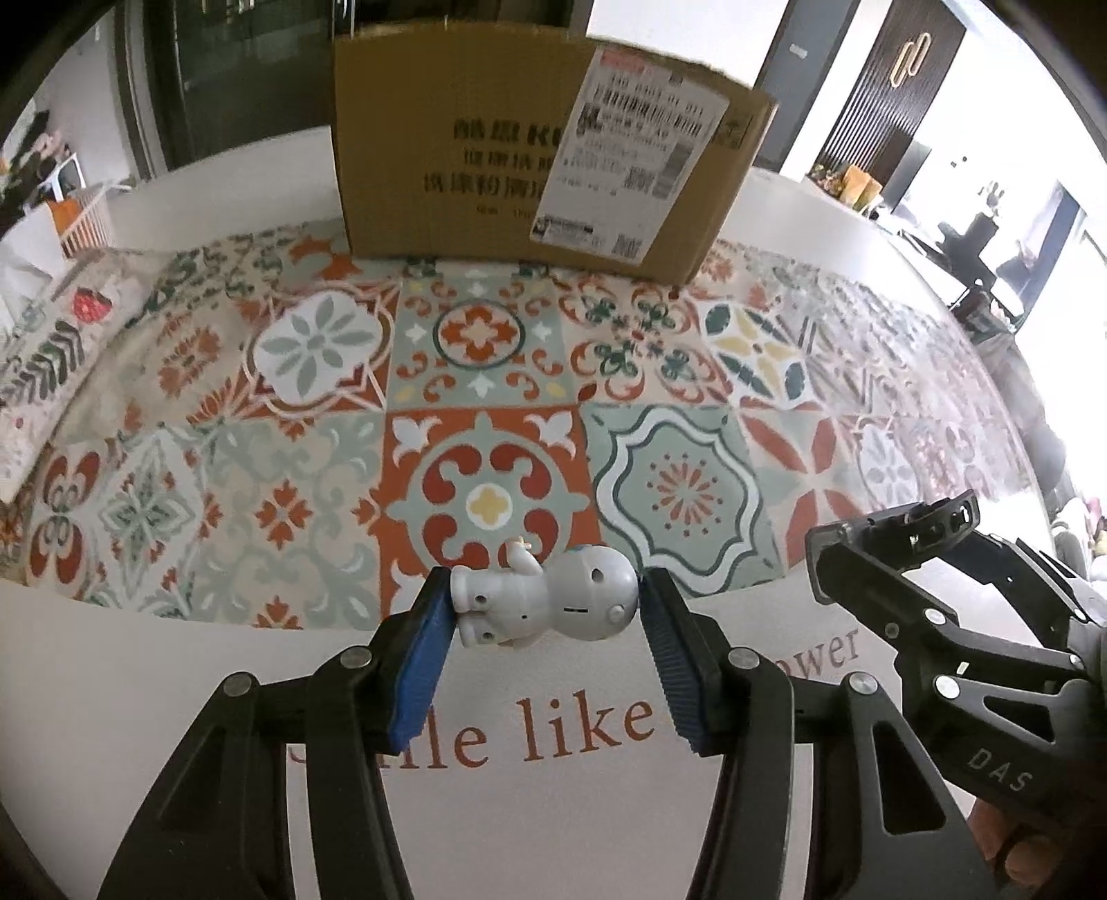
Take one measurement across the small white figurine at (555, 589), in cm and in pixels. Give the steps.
Physical size ≈ 4.9 cm
Edge pixels: (452, 598), (637, 582)
Size in pixels = √((637 − 452)² + (598 − 582)²) = 186 px
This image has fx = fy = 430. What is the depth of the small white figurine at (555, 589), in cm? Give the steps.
Distance = focal length × physical size / size in pixels = 430 × 4.9 / 186 = 11.3 cm
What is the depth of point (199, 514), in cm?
15.0
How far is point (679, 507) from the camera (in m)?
0.192
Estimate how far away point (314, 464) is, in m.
0.172
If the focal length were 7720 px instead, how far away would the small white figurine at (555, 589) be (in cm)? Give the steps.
Distance = focal length × physical size / size in pixels = 7720 × 4.9 / 186 = 203.4 cm
